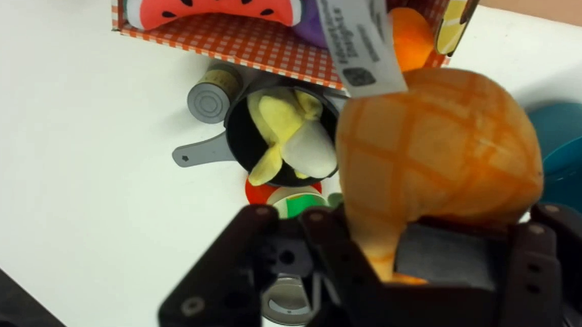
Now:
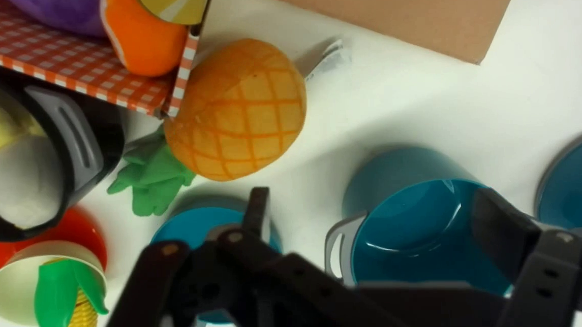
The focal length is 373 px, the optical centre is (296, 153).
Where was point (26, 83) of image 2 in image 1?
[323, 91]
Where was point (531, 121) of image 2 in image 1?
out of view
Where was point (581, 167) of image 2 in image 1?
out of view
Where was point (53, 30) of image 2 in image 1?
[321, 49]
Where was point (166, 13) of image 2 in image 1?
[443, 50]
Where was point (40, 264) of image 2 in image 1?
[289, 199]
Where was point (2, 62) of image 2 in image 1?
[322, 83]
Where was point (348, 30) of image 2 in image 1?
[519, 17]
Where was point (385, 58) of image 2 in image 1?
[547, 36]
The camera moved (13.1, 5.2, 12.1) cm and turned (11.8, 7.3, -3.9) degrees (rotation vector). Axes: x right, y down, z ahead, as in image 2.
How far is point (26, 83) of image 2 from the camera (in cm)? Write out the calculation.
Match in image 1: (323, 91)
Lens distortion: small
Without the rotation = (323, 91) rotated by (-11.8, -7.3, 3.9) degrees = (277, 169)
Parallax in x = 277 - 26 = 251 px
Pixels from centre = 277 - 296 = -19 px
Depth = (focal length × move right - pixels from centre × move ahead) / parallax = (373 × 13.1 - (-19) × 12.1) / 251 = (4886.3 - (-229.9)) / 251 = 5116.2 / 251 = 20.4 cm
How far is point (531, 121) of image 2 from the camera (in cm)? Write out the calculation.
Match in image 1: out of view, so can't triangulate
Estimated depth ≈ 29.9 cm
